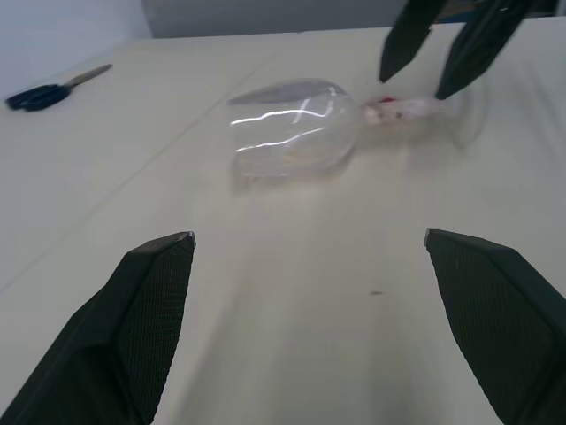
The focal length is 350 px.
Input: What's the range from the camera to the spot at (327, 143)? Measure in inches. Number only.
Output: 9.9
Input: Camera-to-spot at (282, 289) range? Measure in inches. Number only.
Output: 7.4
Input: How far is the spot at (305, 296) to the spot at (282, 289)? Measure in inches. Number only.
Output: 0.5
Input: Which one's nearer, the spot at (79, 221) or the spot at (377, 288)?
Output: spot at (377, 288)
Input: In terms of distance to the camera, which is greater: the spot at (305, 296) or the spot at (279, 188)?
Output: spot at (279, 188)
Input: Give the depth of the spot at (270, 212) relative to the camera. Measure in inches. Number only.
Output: 9.4
